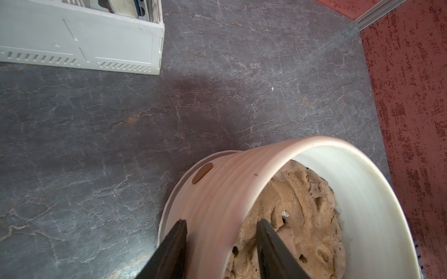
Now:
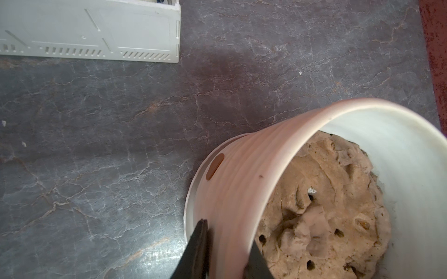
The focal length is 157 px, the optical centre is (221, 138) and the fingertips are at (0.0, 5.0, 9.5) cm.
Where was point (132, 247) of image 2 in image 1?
[107, 269]
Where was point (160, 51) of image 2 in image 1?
[141, 63]
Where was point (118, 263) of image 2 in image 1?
out of view
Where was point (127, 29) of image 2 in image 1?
[107, 41]
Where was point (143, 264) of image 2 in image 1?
out of view
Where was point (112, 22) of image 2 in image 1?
[92, 33]
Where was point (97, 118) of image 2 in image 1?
[69, 130]
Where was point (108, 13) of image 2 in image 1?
[88, 25]
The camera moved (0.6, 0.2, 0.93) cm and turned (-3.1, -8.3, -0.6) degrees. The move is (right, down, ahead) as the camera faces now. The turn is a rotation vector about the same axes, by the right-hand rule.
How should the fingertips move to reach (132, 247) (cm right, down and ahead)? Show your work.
Match in image 1: (107, 269)
Lens distortion: small
Without the rotation = (107, 269) rotated by (3.1, 8.3, 0.6) degrees = (141, 244)
Shift in x = 141 - 132 = 9 px, too small to triangulate
Estimated depth ≈ 19.7 cm
Right of the camera ≈ -11.2 cm
Down from the camera ≈ 12.9 cm
Offset = (right, down, depth) - fingertips = (-11.2, 12.9, 19.7) - (0.0, 5.0, 9.5) = (-11.2, 7.9, 10.2) cm
Between the fingers? no
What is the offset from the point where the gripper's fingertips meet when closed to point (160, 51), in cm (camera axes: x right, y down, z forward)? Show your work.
Match in image 1: (141, 63)
Lens distortion: small
Without the rotation = (141, 63) rotated by (3.1, 8.3, 0.6) degrees = (167, 57)
Shift in x = 167 - 160 = 7 px, too small to triangulate
Estimated depth ≈ 20.7 cm
Right of the camera ≈ -8.1 cm
Down from the camera ≈ -10.8 cm
Offset = (right, down, depth) - fingertips = (-8.1, -10.8, 20.7) - (0.0, 5.0, 9.5) = (-8.1, -15.8, 11.2) cm
Between the fingers? no
